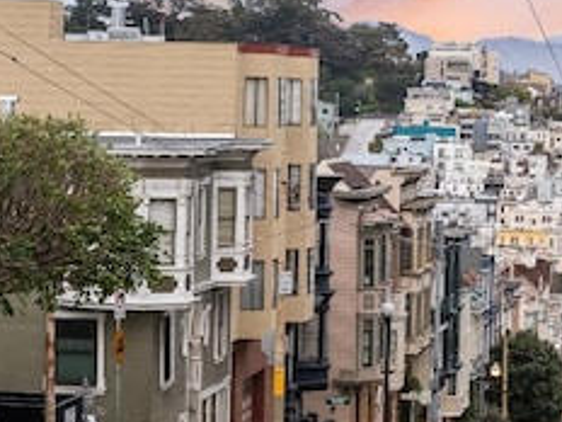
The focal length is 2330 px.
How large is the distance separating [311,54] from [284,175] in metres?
4.87

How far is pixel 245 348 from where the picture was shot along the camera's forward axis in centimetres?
7029

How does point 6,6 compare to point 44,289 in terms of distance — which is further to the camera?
point 6,6

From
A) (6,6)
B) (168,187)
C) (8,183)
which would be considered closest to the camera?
(8,183)

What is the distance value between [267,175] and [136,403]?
1203cm

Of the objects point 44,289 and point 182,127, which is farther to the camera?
point 182,127

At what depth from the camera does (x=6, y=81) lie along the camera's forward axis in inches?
2840

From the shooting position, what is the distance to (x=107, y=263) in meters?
34.2

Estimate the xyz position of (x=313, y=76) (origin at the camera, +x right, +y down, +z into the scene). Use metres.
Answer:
(1.05, -4.32, 74.76)

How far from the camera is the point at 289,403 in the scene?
7751cm

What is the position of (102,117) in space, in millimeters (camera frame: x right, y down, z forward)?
(-5291, -2781, 69683)

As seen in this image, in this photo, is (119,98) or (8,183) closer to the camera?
(8,183)

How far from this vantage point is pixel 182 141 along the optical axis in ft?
206

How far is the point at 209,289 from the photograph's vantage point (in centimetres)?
6393

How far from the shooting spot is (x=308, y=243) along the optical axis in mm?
74056

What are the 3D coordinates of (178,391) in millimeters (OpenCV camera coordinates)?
(-2712, 4767, 62139)

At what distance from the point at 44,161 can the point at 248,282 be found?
33448 millimetres

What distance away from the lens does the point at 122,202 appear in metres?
34.2

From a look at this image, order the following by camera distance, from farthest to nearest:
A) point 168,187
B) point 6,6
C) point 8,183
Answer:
point 6,6 > point 168,187 > point 8,183

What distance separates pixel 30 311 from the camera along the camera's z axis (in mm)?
58773

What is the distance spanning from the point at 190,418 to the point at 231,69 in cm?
1086

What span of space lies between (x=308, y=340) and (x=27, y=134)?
46.2 metres

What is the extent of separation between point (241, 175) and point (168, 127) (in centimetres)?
434
